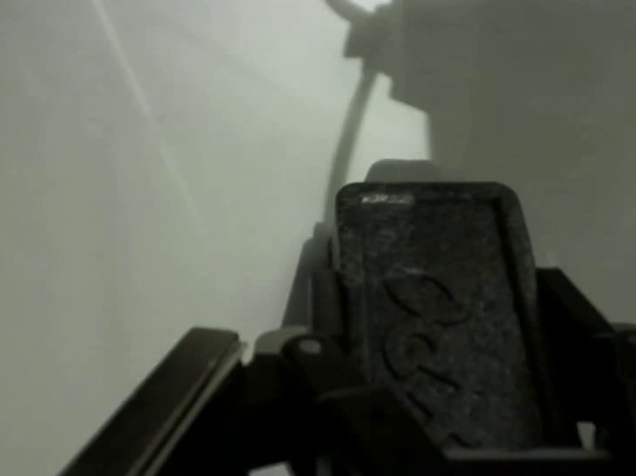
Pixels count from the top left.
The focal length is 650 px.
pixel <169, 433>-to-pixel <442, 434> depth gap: 1.4 inches
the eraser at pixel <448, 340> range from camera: 5.8 inches
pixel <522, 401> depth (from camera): 5.5 inches
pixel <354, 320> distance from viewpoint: 5.8 inches
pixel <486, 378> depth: 5.6 inches
